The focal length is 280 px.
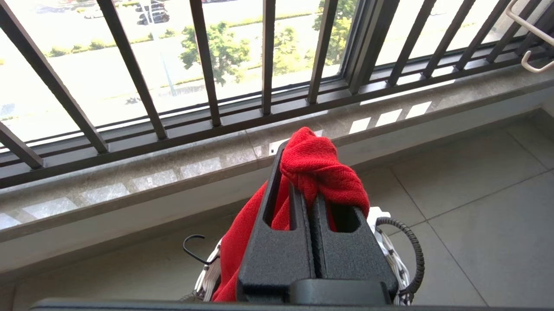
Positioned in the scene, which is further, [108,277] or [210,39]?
[108,277]

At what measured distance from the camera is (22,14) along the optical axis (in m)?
0.407

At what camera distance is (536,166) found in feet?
3.459

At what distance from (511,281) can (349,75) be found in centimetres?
78.0

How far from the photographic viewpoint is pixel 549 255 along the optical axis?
87.2cm

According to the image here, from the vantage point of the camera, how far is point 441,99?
853 mm

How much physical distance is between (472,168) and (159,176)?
1.072 m

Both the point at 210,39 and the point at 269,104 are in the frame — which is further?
the point at 269,104

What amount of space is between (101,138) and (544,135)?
1556 millimetres

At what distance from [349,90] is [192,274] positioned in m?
0.691

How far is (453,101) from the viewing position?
0.856 metres

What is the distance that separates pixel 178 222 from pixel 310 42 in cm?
59.5

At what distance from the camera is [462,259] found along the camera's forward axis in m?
0.848

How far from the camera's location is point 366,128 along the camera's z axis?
77.8 cm

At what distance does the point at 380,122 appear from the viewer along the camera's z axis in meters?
0.797

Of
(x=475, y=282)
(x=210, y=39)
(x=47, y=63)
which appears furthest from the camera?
(x=475, y=282)

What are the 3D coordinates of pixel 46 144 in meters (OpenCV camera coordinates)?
(-0.489, -0.027, 0.603)

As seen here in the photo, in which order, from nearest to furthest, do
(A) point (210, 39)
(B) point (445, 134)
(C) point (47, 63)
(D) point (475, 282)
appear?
(C) point (47, 63) → (A) point (210, 39) → (D) point (475, 282) → (B) point (445, 134)

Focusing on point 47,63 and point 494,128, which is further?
point 494,128

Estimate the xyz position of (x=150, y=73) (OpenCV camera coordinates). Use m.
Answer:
(-0.244, -0.167, 0.556)

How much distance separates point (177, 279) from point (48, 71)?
0.605 m

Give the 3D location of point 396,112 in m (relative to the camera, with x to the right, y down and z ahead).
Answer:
(0.359, -0.131, 0.823)

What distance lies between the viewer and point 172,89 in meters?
0.609
